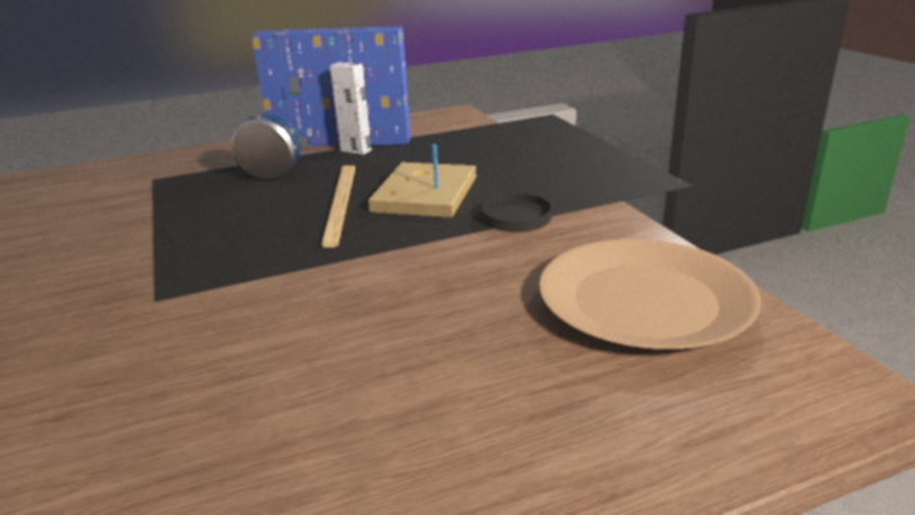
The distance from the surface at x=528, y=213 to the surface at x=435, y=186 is 12.2 centimetres.
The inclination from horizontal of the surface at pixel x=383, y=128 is 90 degrees.
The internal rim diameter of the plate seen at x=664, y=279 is 18.2 centimetres.
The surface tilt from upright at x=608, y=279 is 90 degrees.
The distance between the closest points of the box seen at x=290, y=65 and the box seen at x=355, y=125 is 0.8 centimetres.
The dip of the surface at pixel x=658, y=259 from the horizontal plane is 22 degrees.
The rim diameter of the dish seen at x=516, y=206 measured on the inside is 7.7 centimetres.
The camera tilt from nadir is 62 degrees.
